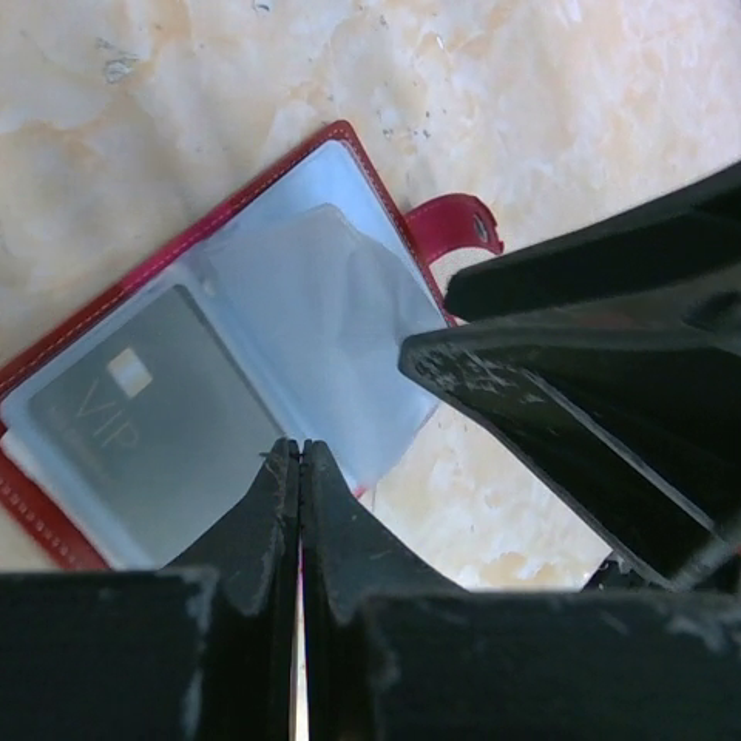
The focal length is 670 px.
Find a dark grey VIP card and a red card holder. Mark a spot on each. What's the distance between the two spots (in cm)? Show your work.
Dark grey VIP card: pixel (142, 416), depth: about 17.4 cm
Red card holder: pixel (446, 224), depth: about 23.3 cm
Offset across the image: about 11.2 cm
Depth offset = 23.3 - 17.4 = 5.9 cm
Distance = sqrt(offset across the image^2 + depth offset^2) = sqrt(11.2^2 + 5.9^2) = 12.7 cm
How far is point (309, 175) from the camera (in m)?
0.21
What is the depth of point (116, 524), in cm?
17.1
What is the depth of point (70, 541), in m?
0.17
